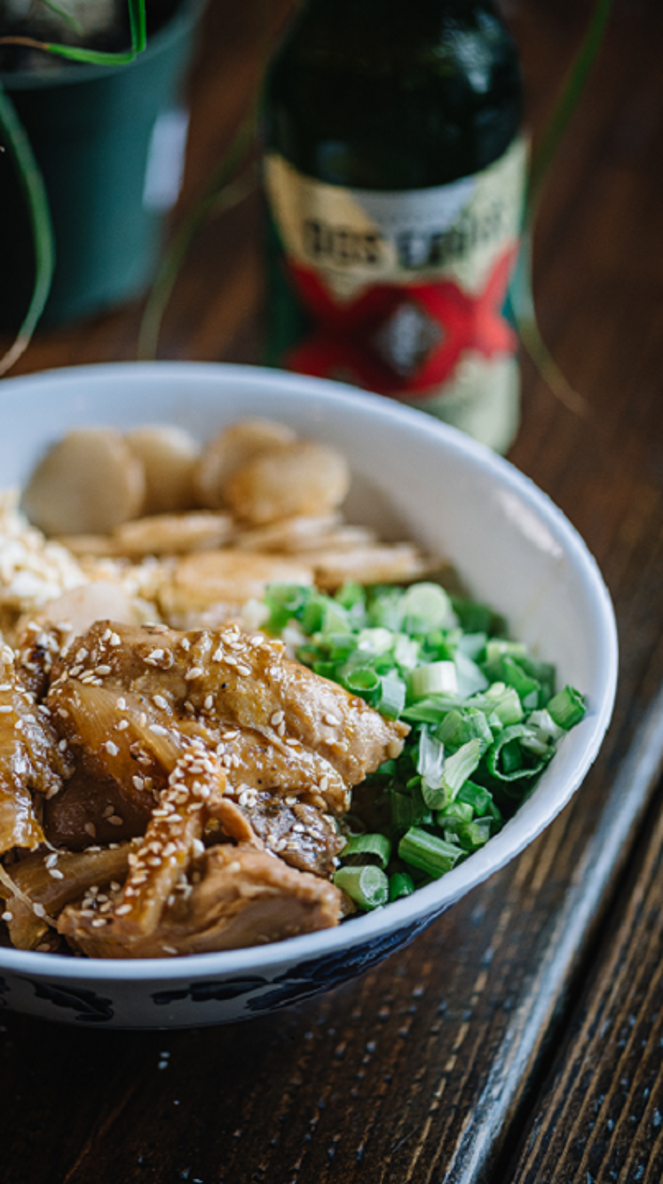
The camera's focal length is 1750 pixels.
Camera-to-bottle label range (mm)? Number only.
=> 430
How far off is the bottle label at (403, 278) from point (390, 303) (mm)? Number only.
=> 7
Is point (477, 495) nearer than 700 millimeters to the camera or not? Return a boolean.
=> True
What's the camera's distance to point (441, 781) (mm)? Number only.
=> 343
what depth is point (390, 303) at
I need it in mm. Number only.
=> 434
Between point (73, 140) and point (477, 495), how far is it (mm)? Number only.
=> 162
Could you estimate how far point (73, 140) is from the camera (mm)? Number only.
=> 469
